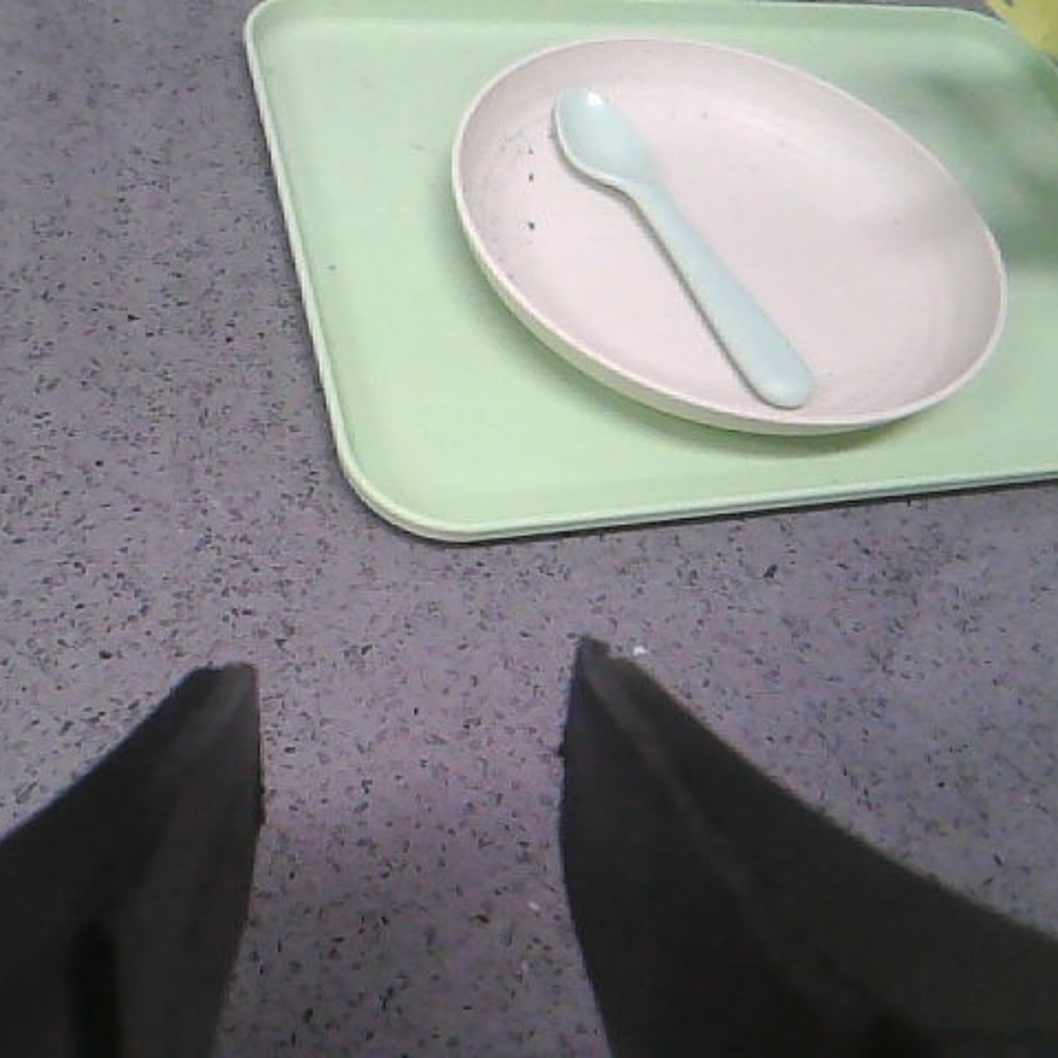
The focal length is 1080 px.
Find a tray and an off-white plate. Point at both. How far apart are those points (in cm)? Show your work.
Tray: at (470, 435), depth ≈ 33.6 cm
Off-white plate: at (854, 236), depth ≈ 41.5 cm
Gap in the image plane ≈ 17.0 cm
Depth gap = 41.5 − 33.6 = 7.9 cm
Distance = √(gap in the image plane² + depth gap²) = √(17.0² + 7.9²) = 18.7 cm
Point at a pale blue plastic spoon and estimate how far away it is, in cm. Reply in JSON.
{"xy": [598, 137], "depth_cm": 41.5}
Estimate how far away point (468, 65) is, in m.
0.453
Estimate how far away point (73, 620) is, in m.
0.283
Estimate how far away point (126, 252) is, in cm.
36.2
